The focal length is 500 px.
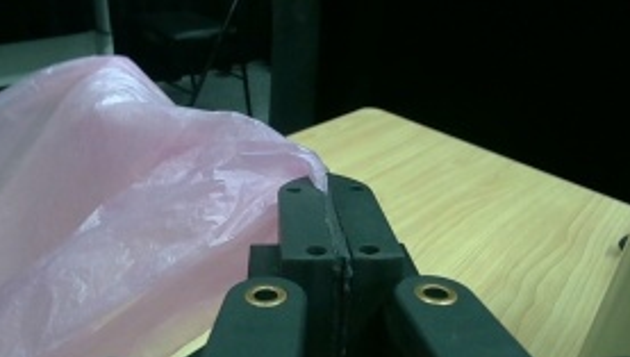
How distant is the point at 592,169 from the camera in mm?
1269

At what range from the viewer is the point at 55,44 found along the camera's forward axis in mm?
1961

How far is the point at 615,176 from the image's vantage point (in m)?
1.240

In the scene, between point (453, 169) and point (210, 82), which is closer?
point (453, 169)

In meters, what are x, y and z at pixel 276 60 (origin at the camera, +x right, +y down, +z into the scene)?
(-0.136, -0.404, 1.723)

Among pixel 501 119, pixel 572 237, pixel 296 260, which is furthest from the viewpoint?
pixel 501 119

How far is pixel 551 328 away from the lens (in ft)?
1.365

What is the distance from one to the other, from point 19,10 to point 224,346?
7.198ft

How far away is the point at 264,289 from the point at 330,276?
0.013 m

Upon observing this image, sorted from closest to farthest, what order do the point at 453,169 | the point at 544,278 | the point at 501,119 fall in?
1. the point at 544,278
2. the point at 453,169
3. the point at 501,119

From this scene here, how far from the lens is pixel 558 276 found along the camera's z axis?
1.576ft

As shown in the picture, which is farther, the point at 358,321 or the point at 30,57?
the point at 30,57

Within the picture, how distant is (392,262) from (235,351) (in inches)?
1.32

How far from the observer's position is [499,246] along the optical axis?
512mm

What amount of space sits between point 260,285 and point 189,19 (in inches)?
89.32

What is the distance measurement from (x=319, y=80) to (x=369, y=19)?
0.290 metres

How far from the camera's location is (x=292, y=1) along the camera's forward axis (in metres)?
1.600

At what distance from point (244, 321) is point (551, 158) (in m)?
1.407

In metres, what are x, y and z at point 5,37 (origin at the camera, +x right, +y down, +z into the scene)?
(-1.179, -0.538, 1.835)

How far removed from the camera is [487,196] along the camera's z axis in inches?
23.67

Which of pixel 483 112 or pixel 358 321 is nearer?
pixel 358 321

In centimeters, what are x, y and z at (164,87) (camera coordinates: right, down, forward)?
(-75.9, -45.6, 247.7)

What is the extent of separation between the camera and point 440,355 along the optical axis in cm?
6.2
